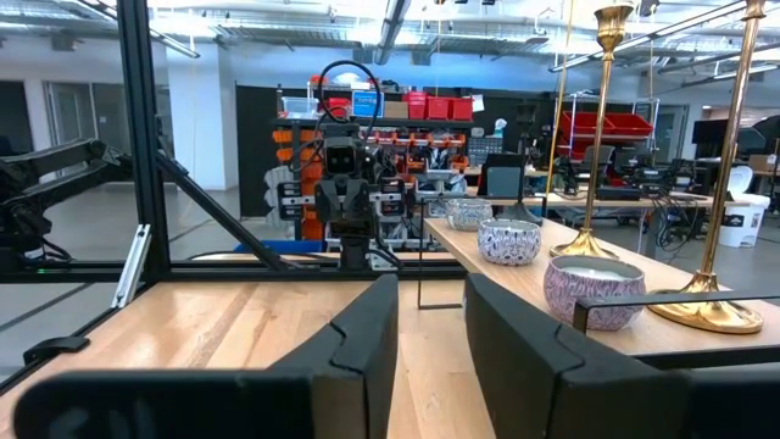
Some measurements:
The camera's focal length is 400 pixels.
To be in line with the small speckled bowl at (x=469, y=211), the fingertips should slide 9.0cm to the right.
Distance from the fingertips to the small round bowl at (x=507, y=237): 28.1cm.
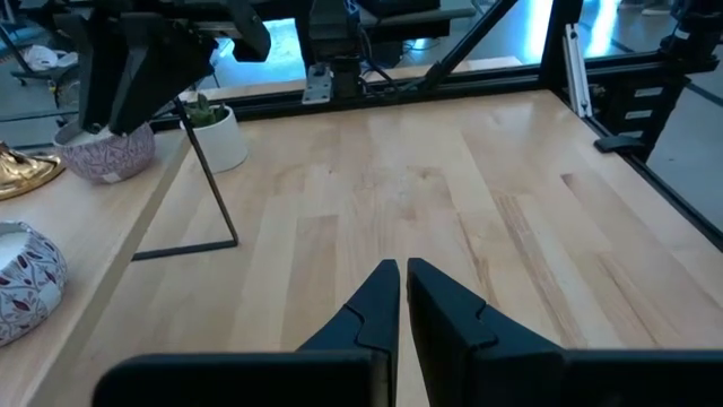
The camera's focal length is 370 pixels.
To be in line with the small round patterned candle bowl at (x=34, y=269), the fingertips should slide 16.4cm to the left.
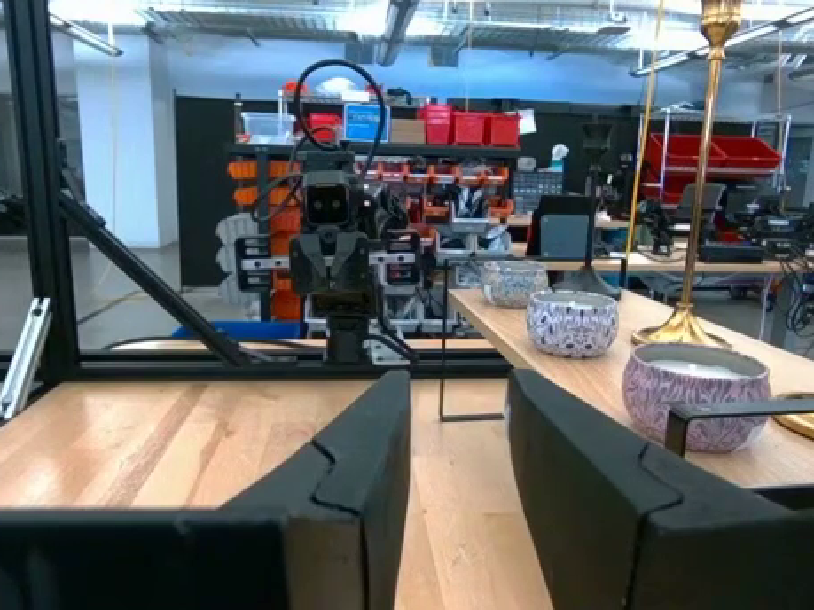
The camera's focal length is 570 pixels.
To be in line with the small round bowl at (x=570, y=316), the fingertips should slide 9.8cm to the right.
